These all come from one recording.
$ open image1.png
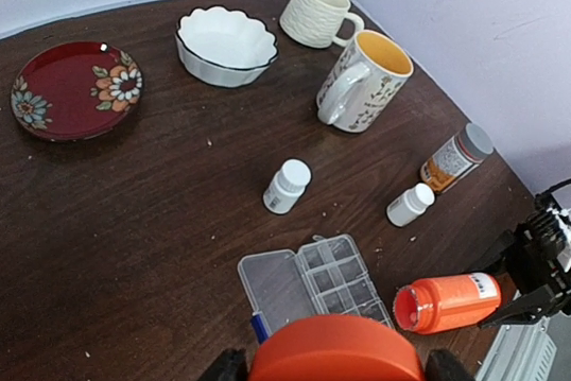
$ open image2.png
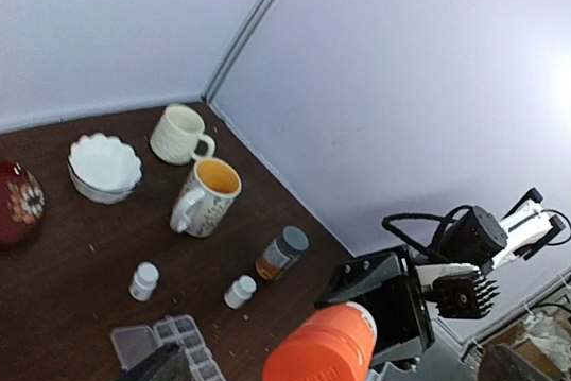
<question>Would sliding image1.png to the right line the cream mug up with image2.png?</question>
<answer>No.</answer>
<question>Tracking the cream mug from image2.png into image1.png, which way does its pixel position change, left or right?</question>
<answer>Right.</answer>
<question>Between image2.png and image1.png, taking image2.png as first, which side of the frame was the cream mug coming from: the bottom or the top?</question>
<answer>The bottom.</answer>
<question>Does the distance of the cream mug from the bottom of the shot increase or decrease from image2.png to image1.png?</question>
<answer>Increase.</answer>
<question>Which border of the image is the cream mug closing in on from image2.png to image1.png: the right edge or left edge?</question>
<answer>Right edge.</answer>
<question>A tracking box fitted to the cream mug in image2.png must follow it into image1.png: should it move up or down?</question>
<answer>Up.</answer>
